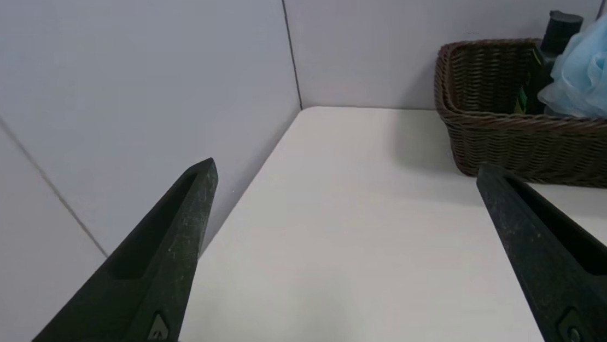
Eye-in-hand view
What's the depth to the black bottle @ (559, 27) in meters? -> 0.365 meters.
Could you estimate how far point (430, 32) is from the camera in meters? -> 0.484 meters.
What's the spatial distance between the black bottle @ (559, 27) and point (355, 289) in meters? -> 0.350 meters.
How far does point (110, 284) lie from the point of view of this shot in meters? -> 0.072 meters.
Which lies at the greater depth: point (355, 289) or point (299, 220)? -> Point (299, 220).
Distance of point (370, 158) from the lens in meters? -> 0.475 meters.
